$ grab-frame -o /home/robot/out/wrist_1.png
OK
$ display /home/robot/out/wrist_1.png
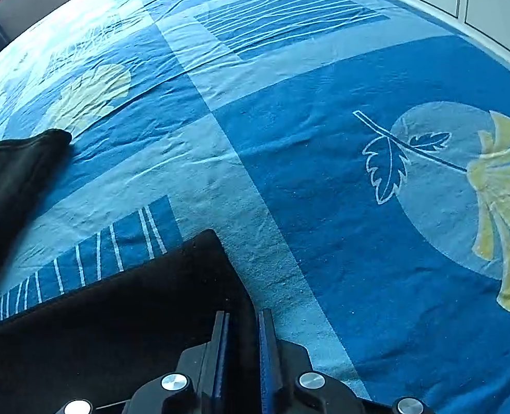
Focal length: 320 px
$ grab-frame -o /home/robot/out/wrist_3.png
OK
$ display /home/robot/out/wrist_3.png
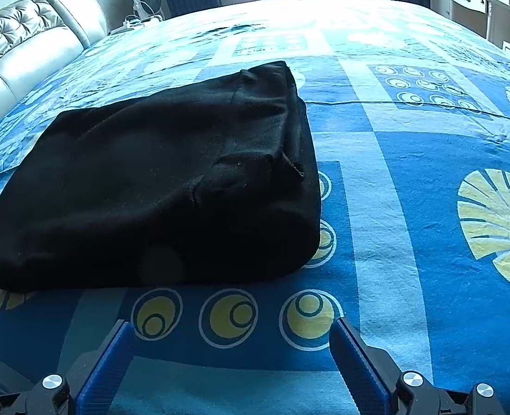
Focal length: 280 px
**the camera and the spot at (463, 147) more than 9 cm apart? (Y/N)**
Y

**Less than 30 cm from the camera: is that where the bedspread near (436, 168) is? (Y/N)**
Y

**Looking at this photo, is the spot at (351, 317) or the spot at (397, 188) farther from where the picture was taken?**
the spot at (397, 188)

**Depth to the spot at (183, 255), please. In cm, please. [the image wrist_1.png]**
about 12.6 cm

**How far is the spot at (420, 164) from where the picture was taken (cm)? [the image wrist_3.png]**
about 21.3 cm

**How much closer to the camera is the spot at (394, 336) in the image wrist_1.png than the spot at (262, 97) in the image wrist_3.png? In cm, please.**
11.4 cm

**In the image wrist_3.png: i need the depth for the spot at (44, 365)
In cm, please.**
about 13.8 cm

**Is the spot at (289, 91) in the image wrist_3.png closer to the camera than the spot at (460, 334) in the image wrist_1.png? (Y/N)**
N

